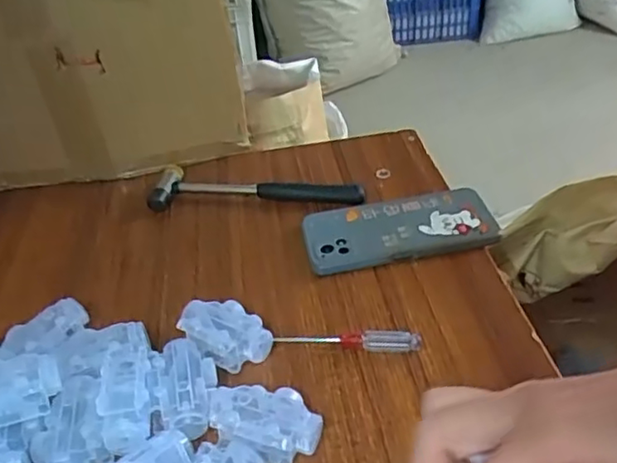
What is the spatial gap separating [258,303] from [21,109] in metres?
0.325

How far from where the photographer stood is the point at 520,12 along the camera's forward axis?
2.236 metres

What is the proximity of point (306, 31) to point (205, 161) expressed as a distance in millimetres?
1391

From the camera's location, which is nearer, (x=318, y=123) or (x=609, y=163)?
(x=318, y=123)

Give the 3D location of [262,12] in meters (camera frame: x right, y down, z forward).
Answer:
(-0.152, -0.723, 2.032)

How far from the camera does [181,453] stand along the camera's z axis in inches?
14.42

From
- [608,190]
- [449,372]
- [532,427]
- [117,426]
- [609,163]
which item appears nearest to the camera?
[532,427]

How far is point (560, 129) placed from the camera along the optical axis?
1964mm

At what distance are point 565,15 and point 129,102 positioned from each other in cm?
213.4

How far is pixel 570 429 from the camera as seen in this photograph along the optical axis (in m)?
0.243

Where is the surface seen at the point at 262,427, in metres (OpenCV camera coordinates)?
(-0.028, 0.118, 0.369)

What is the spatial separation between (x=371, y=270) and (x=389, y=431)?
15.1 cm

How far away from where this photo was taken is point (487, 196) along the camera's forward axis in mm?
1920

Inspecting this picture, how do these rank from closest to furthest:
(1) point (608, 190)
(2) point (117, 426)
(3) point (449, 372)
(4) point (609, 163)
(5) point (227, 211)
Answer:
1. (2) point (117, 426)
2. (3) point (449, 372)
3. (5) point (227, 211)
4. (1) point (608, 190)
5. (4) point (609, 163)

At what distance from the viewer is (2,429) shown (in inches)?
15.06

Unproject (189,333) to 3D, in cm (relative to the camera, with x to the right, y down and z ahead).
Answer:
(-8.4, 7.3, 43.5)

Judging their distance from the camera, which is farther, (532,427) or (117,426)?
(117,426)

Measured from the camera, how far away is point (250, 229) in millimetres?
574

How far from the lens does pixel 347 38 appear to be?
197.9cm

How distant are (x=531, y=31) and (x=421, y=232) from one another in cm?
203.6

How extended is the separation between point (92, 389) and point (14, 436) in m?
0.052

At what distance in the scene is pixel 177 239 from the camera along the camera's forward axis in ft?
1.847

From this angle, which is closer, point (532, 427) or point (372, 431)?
point (532, 427)
